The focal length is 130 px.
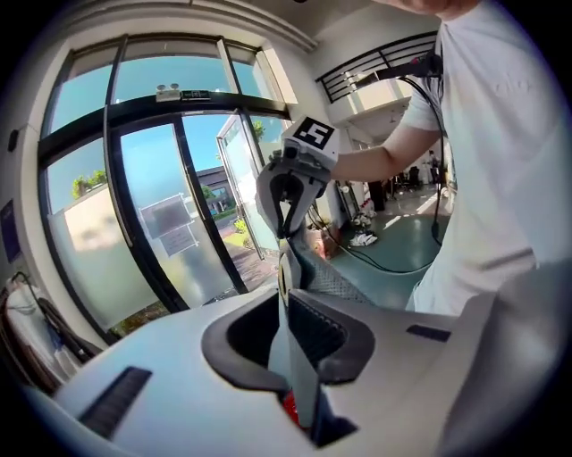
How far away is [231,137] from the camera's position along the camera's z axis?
159.8cm

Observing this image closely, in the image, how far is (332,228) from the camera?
207.2 cm

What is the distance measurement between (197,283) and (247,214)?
123.2cm

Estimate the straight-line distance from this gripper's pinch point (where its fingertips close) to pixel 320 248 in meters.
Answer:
1.874

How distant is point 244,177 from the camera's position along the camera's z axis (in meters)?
1.766

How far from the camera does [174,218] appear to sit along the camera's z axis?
103.8 cm

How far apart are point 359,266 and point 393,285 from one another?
498mm

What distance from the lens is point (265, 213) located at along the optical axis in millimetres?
173

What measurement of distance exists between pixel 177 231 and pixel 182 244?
0.421ft

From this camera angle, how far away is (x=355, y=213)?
294.0cm

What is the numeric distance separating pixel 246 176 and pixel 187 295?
1.594 meters

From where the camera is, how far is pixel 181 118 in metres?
0.945

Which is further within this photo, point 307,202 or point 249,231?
point 249,231

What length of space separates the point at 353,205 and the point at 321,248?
5.558 ft

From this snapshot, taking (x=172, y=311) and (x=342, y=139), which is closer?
(x=172, y=311)

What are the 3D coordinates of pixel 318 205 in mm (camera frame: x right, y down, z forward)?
(590, -394, 2354)

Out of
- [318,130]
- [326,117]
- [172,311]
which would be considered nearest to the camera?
[318,130]

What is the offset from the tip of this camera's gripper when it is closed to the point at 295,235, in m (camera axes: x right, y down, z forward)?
(0.004, -0.044, 0.057)

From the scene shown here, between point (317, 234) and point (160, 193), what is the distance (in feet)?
6.098

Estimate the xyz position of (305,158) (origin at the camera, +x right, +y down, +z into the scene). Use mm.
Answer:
(30, -107, 194)

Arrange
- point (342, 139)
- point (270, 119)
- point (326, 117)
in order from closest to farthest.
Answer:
point (270, 119), point (326, 117), point (342, 139)

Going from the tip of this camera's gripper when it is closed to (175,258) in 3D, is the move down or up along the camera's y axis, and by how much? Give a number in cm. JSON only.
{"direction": "down", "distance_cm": 23.5}

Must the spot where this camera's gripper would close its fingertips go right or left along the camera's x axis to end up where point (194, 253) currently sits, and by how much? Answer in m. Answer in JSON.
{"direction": "left", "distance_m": 0.901}

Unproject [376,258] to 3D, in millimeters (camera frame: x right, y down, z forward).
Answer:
(1260, 424, 1644)

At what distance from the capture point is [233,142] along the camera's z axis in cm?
161.2

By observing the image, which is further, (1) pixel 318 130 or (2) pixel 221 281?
(2) pixel 221 281

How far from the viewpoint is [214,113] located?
1.203 metres
